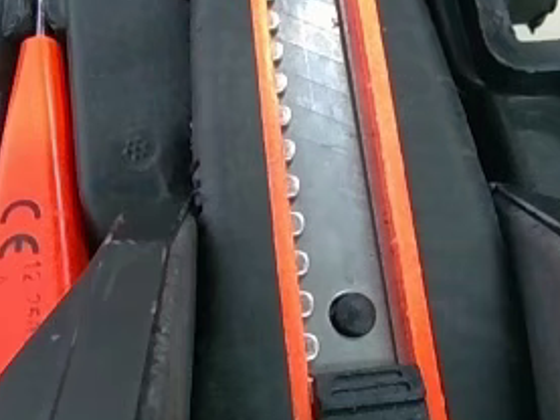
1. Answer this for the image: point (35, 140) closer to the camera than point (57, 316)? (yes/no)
no
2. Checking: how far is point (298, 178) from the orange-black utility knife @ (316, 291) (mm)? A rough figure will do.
roughly 14 mm
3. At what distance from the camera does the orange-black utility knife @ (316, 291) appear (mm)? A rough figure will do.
Around 90 mm.
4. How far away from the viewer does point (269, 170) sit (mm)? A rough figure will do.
92 mm from the camera.
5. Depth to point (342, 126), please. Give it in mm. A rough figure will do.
97 mm.
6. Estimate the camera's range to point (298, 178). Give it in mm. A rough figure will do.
It's 95 mm away.
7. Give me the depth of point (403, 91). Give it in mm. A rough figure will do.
Close to 95 mm.
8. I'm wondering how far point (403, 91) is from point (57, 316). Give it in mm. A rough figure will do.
I get 47 mm.
